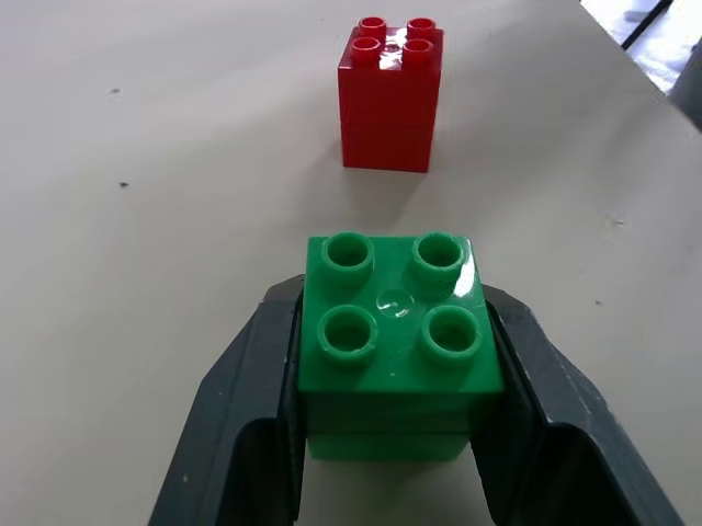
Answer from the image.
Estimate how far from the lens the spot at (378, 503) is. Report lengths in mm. Around 85 mm.
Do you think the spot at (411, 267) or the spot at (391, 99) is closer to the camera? The spot at (411, 267).
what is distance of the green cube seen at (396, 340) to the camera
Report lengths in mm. Around 72 mm.
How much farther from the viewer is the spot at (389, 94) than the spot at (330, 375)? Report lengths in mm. Around 76 mm.
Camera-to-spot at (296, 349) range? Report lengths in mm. Around 72 mm.
